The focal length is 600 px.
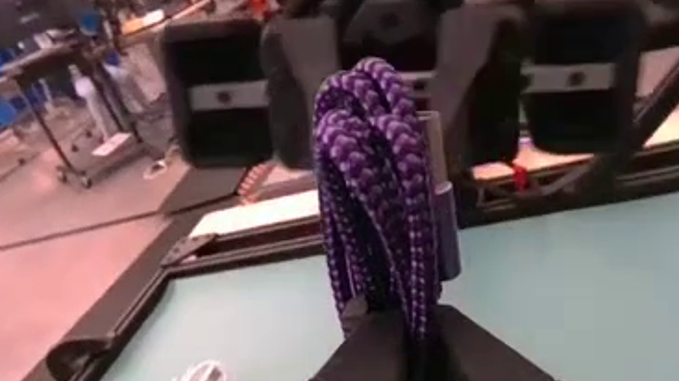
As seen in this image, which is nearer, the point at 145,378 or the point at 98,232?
the point at 145,378

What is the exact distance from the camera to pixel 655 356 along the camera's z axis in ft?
1.276

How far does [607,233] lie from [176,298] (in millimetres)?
474

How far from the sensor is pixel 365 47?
0.242 m

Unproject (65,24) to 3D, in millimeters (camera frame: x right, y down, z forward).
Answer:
(-1983, -1197, 4481)

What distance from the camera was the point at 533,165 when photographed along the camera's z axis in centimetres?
61.8

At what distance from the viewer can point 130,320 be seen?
67.1 centimetres

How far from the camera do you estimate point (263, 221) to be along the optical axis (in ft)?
2.508

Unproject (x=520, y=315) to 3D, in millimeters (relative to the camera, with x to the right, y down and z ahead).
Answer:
(145, 100, 469)

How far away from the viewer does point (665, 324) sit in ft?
1.336

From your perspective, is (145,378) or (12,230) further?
(12,230)

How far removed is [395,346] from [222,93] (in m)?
0.186

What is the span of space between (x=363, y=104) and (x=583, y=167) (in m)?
0.505

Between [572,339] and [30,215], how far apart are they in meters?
4.563

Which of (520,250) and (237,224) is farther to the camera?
(237,224)

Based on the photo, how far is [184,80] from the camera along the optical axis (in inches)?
9.73

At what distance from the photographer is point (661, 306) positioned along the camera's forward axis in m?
0.423
